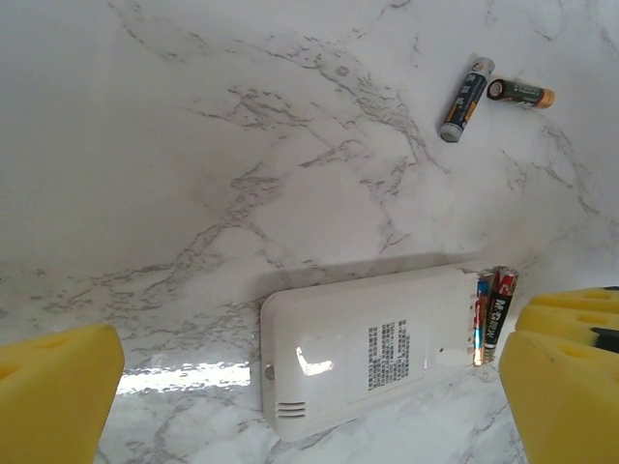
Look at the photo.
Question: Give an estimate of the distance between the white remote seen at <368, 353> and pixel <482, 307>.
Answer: 68 millimetres

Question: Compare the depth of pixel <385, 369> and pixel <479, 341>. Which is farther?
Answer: pixel <479, 341>

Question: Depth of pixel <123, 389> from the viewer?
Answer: 119 millimetres

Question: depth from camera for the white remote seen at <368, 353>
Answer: 144 millimetres

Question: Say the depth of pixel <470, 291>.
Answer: 172 millimetres

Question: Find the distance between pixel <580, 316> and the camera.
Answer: 155 millimetres

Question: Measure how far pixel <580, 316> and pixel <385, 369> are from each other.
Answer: 85 millimetres

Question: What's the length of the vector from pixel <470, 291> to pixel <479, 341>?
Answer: 25 millimetres

